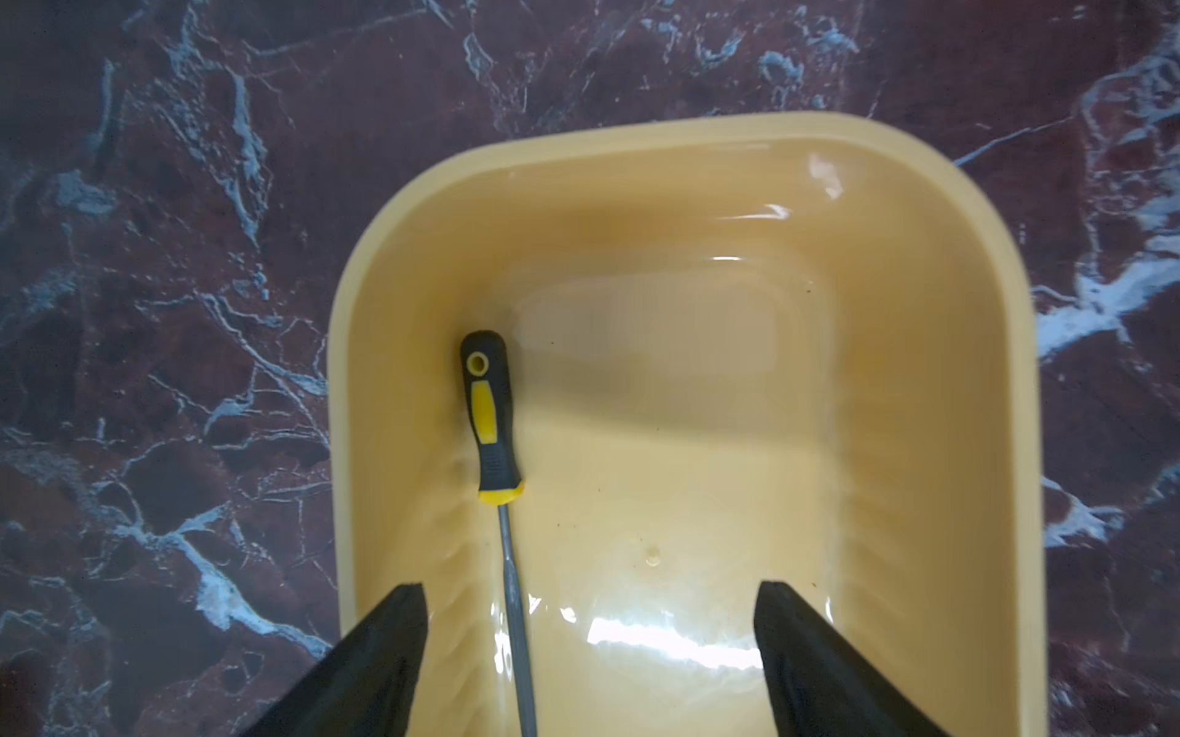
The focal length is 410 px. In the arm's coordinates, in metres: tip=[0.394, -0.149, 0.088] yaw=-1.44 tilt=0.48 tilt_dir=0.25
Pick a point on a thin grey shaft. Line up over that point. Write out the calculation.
Thin grey shaft: at (518, 640)
Where the gripper would land: (600, 505)
Gap right in the picture ≈ -0.032 m
Gap up in the picture ≈ -0.051 m
Picture right, in the arm's axes = (cos(yaw), sin(yaw)) = (cos(-1.44), sin(-1.44)) = (0.130, -0.991)
Picture up, in the arm's axes = (-sin(yaw), cos(yaw)) = (0.991, 0.130)
Move = gap right · picture right + gap up · picture up = -0.032 · (0.130, -0.991) + (-0.051) · (0.991, 0.130) = (-0.055, 0.025) m
Target = tip + move = (0.394, -0.149) + (-0.055, 0.025) = (0.339, -0.124) m
Distance to move = √((-0.055)² + 0.025²) = 0.060 m
Lined up before the move (within 0.02 m)? 0.060 ≥ 0.02, so no
